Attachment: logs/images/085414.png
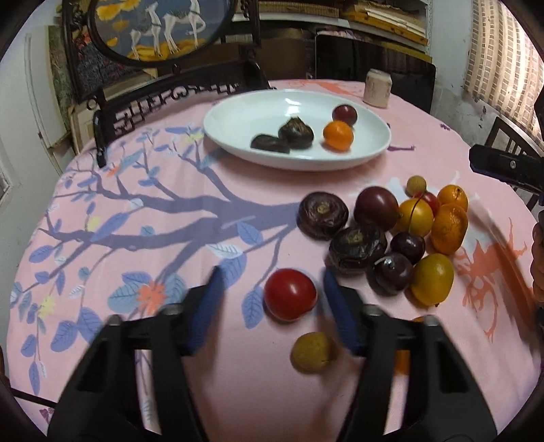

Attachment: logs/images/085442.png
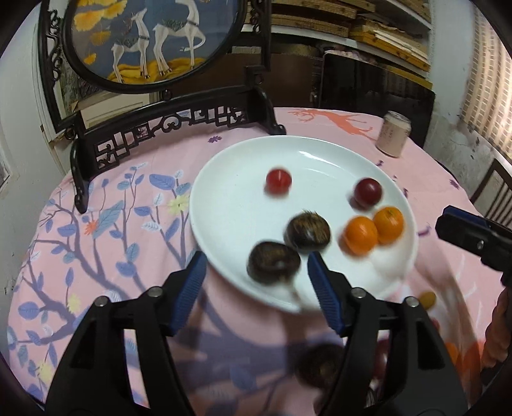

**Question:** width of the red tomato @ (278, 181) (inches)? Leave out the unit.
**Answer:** 1.2

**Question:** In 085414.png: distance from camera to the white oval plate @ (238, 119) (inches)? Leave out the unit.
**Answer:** 11.6

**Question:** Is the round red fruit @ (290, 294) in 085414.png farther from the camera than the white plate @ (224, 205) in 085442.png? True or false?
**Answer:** False.

